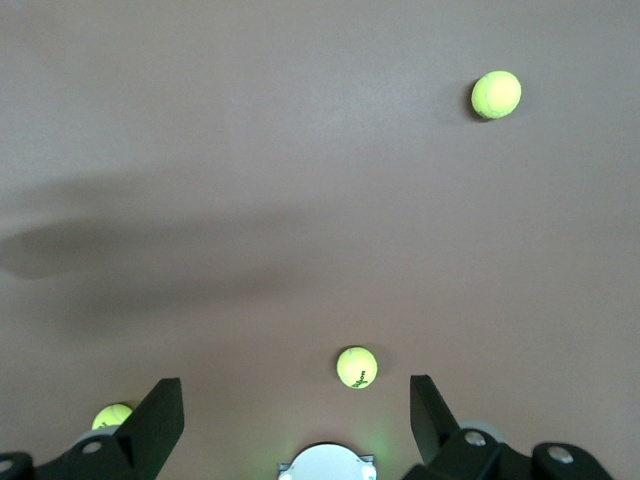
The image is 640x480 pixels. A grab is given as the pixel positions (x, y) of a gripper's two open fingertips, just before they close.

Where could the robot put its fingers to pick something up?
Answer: [[487, 67], [497, 124]]

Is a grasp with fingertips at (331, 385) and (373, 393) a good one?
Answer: No

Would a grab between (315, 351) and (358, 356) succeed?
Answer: No

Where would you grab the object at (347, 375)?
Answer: [[332, 369], [381, 360]]

